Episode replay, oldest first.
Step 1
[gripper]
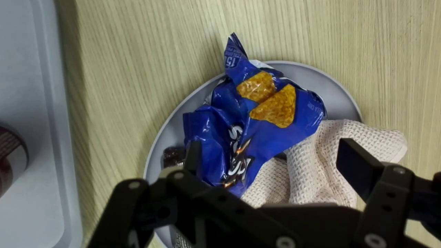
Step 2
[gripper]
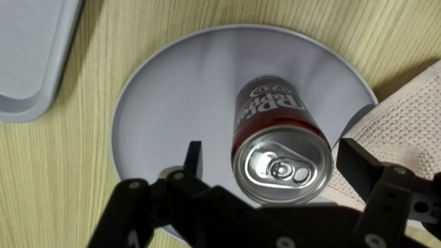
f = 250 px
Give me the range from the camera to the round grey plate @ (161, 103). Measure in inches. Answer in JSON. {"value_in": 9.5}
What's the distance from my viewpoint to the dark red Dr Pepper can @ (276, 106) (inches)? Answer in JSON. {"value_in": 5.9}
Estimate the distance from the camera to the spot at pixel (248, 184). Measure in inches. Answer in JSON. {"value_in": 5.8}
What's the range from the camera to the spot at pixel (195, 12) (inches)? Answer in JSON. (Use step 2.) {"value_in": 8.1}
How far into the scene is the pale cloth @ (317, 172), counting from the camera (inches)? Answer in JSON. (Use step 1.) {"value_in": 9.8}
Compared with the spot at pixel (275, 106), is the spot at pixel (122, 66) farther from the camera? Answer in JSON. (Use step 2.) {"value": true}
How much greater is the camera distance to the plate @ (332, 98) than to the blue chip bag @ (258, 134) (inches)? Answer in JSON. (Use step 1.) {"value_in": 2.7}
